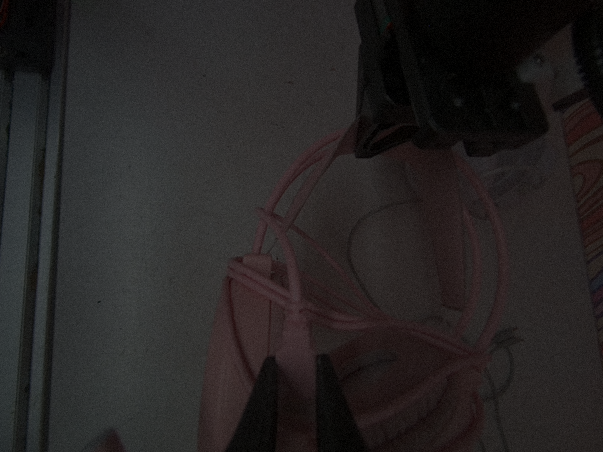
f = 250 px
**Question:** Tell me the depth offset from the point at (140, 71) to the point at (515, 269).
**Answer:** 0.096 m

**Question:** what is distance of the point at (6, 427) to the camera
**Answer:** 0.215 m

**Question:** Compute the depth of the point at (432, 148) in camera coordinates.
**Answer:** 0.111 m

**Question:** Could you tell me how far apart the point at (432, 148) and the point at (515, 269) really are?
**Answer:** 0.374 m

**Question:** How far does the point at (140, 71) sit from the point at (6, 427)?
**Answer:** 0.338 m

